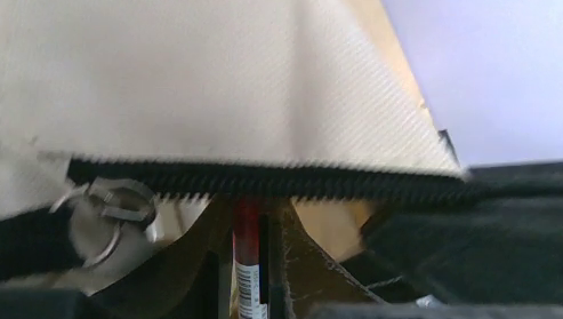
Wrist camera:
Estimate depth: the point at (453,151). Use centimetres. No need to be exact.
62

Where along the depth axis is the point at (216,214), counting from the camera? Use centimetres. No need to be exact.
12

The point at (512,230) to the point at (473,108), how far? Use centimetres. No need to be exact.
51

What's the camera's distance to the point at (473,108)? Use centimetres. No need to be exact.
56

